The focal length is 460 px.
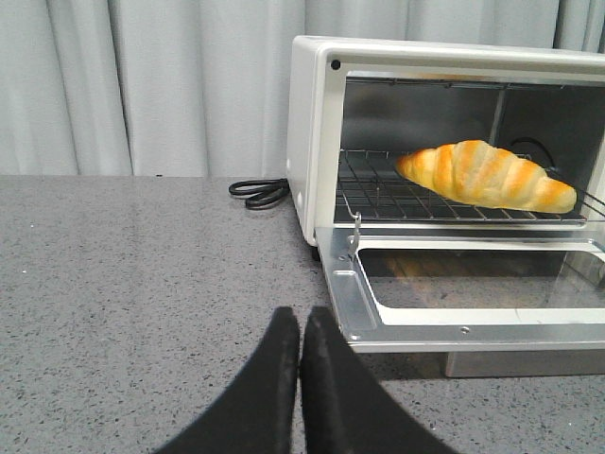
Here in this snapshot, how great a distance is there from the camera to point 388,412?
2.76 inches

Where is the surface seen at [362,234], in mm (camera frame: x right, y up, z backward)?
(55, -24, -427)

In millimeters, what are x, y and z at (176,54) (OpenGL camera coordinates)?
(-166, 201, -613)

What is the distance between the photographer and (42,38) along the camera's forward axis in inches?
23.14

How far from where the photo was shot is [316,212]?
0.425 m

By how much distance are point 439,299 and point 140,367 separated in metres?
0.247

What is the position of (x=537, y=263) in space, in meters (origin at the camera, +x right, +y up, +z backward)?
(0.238, -0.056, -0.476)

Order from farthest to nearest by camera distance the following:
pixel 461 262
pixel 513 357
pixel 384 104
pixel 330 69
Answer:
pixel 384 104 > pixel 461 262 > pixel 330 69 > pixel 513 357

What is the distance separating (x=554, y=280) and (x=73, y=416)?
416mm

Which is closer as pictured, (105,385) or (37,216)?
(105,385)

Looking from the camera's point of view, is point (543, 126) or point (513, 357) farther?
point (543, 126)

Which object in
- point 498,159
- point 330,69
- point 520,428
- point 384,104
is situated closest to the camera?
point 520,428

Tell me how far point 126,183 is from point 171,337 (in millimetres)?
354

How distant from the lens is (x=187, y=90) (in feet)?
2.076

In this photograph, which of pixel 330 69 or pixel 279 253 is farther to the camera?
pixel 279 253

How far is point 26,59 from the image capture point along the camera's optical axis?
59.4 cm

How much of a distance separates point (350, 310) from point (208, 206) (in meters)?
0.304

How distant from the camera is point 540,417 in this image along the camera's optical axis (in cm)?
29.0

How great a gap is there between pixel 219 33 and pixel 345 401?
621 millimetres

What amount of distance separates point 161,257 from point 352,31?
1.337ft

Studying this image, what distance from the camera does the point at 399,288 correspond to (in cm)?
41.8

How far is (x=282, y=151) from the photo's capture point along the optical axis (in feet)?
2.231

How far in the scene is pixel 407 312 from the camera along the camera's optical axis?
0.326 meters
